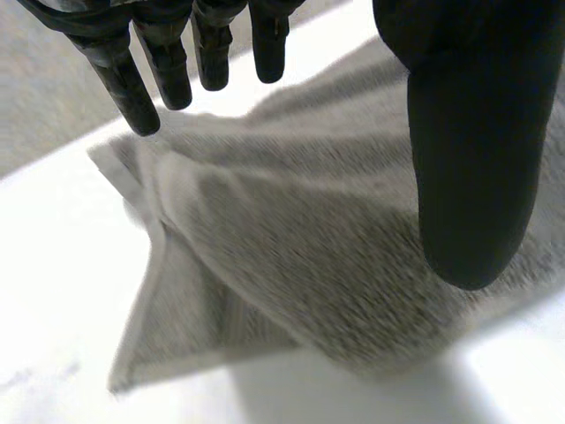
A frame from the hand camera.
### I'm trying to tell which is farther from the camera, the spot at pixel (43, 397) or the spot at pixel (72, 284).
The spot at pixel (72, 284) is further.

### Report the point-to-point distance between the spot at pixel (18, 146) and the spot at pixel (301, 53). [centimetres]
About 55.1 cm, straight-line.

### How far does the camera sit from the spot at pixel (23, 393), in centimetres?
The camera is 20.7 cm from the spot at pixel (23, 393).

